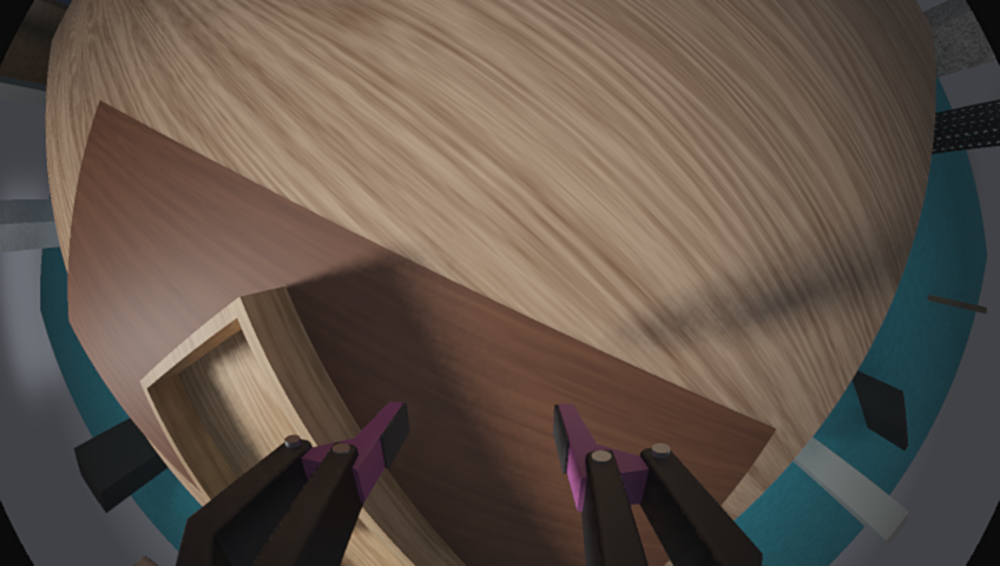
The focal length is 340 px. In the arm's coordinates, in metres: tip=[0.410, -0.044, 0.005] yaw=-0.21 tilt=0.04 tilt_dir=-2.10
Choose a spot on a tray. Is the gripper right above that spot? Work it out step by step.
Tray: at (249, 421)
Going straight down, the gripper lands at: (488, 372)
Gap right in the picture ≈ -0.150 m
Gap up in the picture ≈ -0.044 m
Picture right, in the arm's axes = (cos(yaw), sin(yaw)) = (cos(-0.21), sin(-0.21)) = (0.978, -0.208)
Picture up, in the arm's axes = (-sin(yaw), cos(yaw)) = (0.208, 0.978)
Move = gap right × picture right + gap up × picture up = -0.150 × (0.978, -0.208) + (-0.044) × (0.208, 0.978) = (-0.156, -0.012) m
New position = tip + move = (0.410, -0.044) + (-0.156, -0.012) = (0.254, -0.056) m
Length of the move = √((-0.156)² + (-0.012)²) = 0.156 m
Lined up (within 0.02 m)? 0.156 ≥ 0.02, so no
